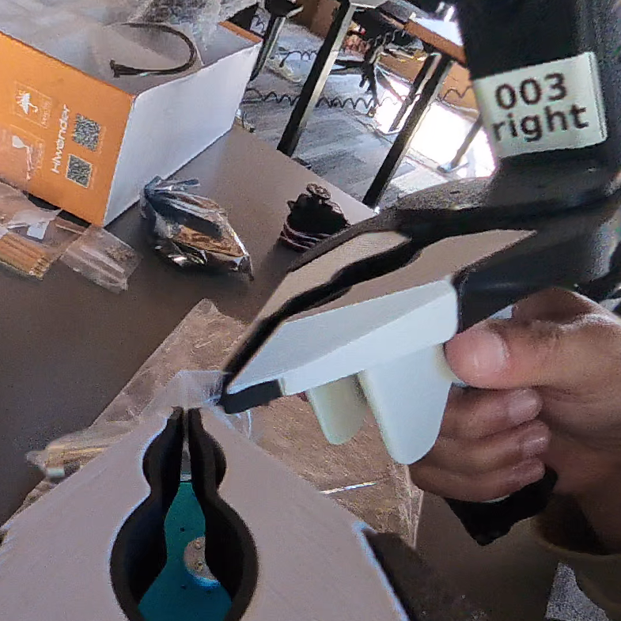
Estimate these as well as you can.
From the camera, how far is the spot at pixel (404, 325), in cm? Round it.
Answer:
It's about 17 centimetres away.
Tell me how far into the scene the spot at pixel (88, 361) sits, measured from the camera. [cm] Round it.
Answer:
It's roughly 33 centimetres from the lens.
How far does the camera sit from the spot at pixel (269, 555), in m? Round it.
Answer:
Looks like 0.09 metres.
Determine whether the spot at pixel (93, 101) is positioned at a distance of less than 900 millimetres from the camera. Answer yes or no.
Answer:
yes
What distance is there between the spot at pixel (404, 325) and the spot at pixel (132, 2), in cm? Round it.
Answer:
~55 centimetres
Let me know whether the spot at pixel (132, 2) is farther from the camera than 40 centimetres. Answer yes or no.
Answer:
yes
